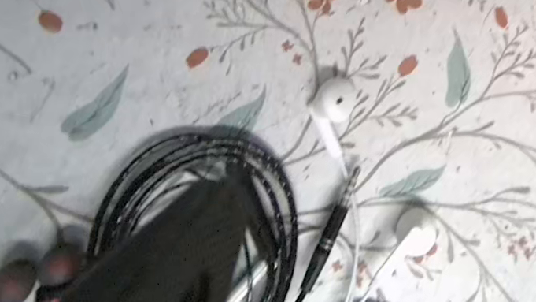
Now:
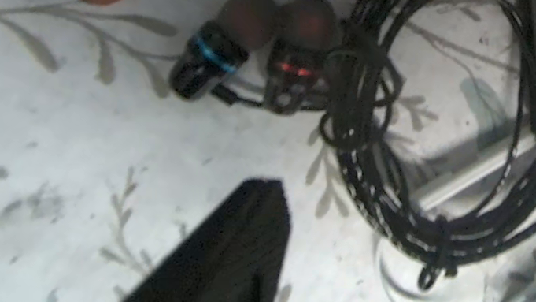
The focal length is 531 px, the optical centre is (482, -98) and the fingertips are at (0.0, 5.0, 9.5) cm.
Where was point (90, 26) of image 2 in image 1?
out of view
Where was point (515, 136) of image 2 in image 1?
[250, 268]
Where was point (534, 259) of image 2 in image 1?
out of view
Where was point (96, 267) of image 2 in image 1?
out of view
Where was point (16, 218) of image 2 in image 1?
out of view
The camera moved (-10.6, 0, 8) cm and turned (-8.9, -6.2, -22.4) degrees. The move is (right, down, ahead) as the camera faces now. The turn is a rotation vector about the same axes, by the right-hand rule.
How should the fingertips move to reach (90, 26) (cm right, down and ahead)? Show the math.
Same point in image 1: out of view, so can't triangulate
Estimated depth ~ 11.0 cm
Right of the camera ~ -8.1 cm
Down from the camera ~ 2.4 cm
Offset = (right, down, depth) - fingertips = (-8.1, 2.4, 11.0) - (0.0, 5.0, 9.5) = (-8.1, -2.6, 1.5) cm
If I closed now, would that point be between the fingertips? no
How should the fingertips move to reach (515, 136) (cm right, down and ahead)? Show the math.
Same point in image 1: (250, 268)
Lens distortion: small
Without the rotation = (250, 268) rotated by (8.9, 6.2, 22.4) degrees = (237, 57)
Disparity in x = 237 - 515 = -278 px
Pixels from centre = 237 - 482 = -245 px
Depth = (focal length * move right - pixels from centre * move ahead) / disparity = (531 * (-10.6) - (-245) * 8) / (-278) = (-5628.6 - (-1960)) / (-278) = -3668.6 / (-278) = 13.2 cm
Right of the camera ~ 0.8 cm
Down from the camera ~ 5.4 cm
Offset = (right, down, depth) - fingertips = (0.8, 5.4, 13.2) - (0.0, 5.0, 9.5) = (0.8, 0.4, 3.7) cm
If I closed now, would that point be between the fingertips? no
